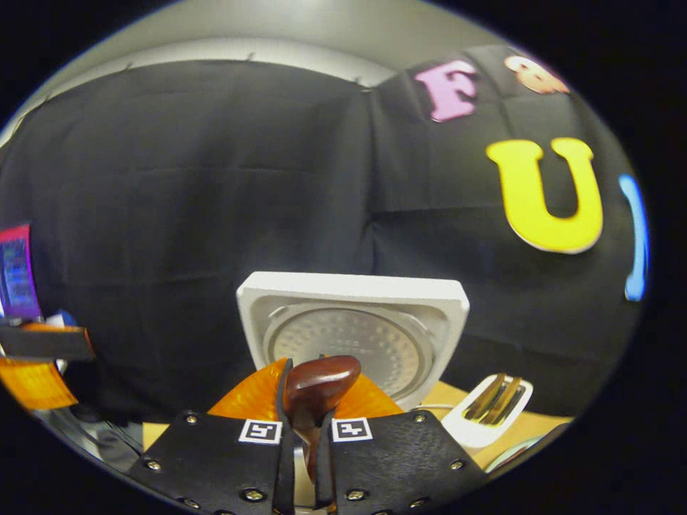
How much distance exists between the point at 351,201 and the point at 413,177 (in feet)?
0.734

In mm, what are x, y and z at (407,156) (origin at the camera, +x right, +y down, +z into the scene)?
(202, -337, 609)

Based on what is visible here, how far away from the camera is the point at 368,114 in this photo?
68.6 cm

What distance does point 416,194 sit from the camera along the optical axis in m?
0.599

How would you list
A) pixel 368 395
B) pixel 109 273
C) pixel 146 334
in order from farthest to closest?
1. pixel 146 334
2. pixel 109 273
3. pixel 368 395

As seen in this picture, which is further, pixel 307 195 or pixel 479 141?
pixel 307 195

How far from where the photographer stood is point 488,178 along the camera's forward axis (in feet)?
1.570

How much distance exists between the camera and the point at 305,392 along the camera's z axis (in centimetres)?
7.8

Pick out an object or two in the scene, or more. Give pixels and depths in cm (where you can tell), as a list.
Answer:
- lid (352, 336)
- white holder (492, 407)
- wooden table (451, 393): 44.2 cm
- spoon (320, 379)
- lit screen (6, 272)

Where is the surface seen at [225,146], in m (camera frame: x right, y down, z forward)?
(-0.395, -0.453, 0.649)

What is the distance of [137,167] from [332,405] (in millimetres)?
867

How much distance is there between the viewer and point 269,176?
0.754m

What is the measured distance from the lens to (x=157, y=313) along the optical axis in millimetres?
571

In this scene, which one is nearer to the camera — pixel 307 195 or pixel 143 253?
pixel 143 253

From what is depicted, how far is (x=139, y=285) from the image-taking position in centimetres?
52.9

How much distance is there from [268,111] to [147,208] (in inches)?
24.12

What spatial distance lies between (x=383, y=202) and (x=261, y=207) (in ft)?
1.370

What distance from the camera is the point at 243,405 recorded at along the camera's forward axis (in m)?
0.071
